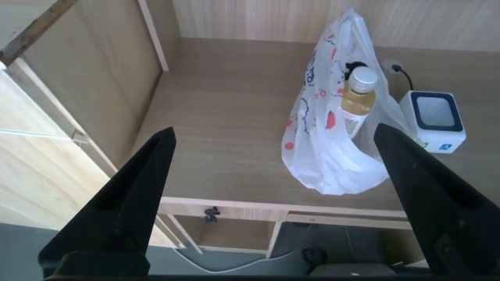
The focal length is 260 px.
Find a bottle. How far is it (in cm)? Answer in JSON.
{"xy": [358, 97], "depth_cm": 37.9}
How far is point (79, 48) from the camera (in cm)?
36.7
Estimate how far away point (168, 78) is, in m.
0.608
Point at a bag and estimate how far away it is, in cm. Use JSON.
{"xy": [339, 168], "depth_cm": 38.4}
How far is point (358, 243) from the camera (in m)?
1.060
